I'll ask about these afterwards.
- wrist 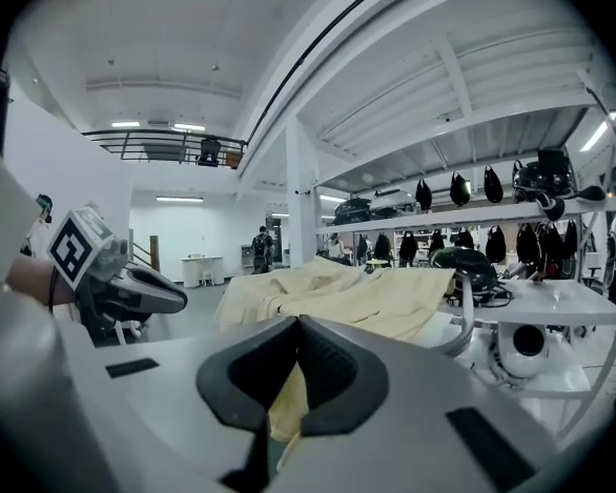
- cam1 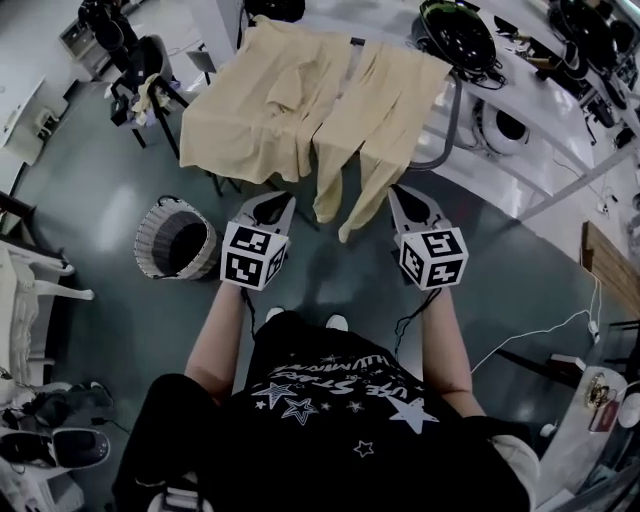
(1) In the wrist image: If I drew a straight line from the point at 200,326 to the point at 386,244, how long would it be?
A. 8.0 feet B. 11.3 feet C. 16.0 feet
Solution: A
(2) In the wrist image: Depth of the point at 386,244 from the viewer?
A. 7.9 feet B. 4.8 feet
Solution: B
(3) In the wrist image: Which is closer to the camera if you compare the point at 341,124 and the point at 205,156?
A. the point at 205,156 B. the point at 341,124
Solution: B
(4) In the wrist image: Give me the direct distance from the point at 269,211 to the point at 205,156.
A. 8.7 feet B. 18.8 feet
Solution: A
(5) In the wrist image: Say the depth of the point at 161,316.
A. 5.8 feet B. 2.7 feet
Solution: A
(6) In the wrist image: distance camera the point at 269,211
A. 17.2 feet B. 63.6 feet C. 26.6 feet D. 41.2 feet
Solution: A
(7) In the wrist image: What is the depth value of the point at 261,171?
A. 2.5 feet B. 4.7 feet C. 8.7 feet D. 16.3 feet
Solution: C
